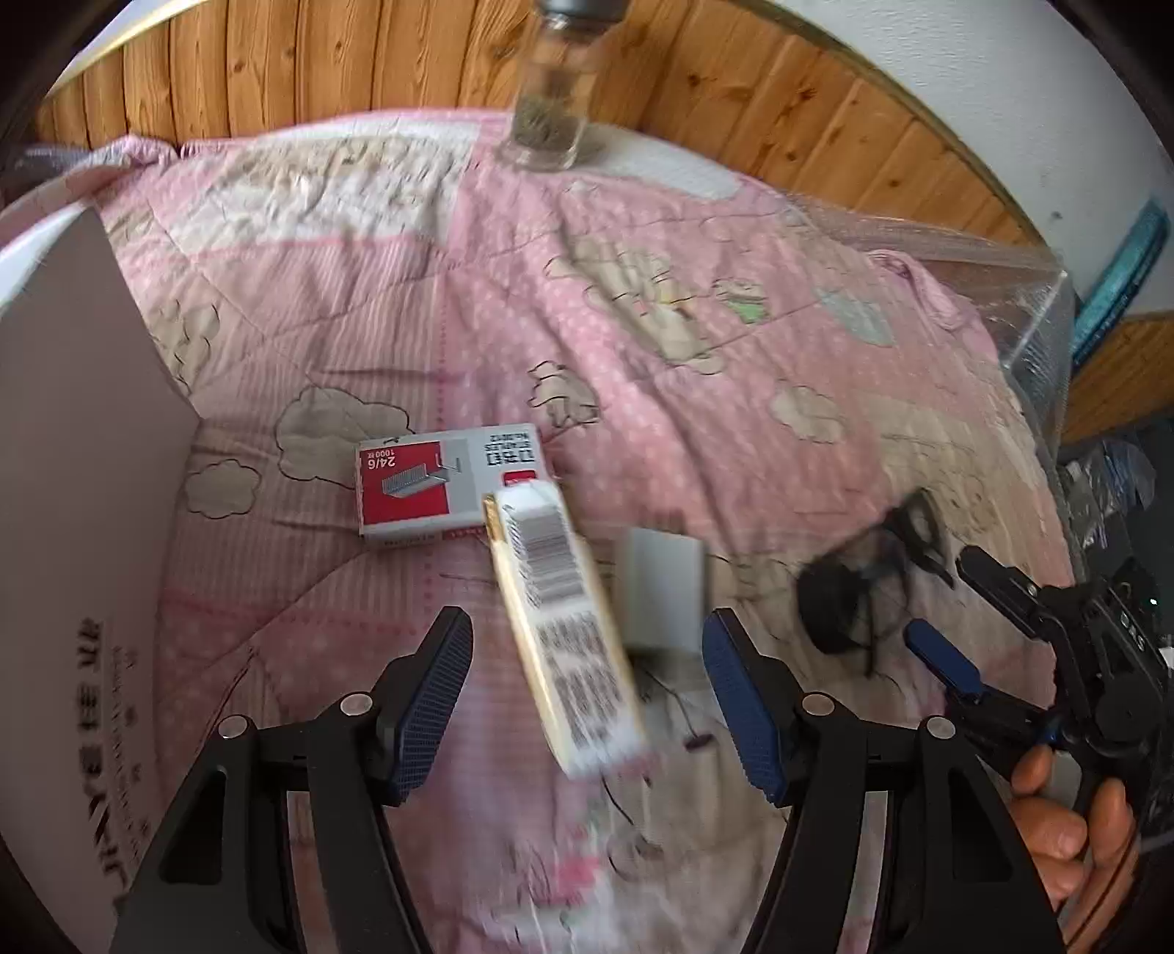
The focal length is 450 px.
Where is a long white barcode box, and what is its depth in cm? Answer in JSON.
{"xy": [577, 667], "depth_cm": 10.1}
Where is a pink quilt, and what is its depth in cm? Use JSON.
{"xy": [743, 382], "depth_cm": 23.5}
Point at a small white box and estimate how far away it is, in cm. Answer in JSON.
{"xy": [417, 485], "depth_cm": 14.6}
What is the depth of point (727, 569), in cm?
16.9
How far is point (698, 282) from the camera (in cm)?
27.2
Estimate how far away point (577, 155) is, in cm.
32.5
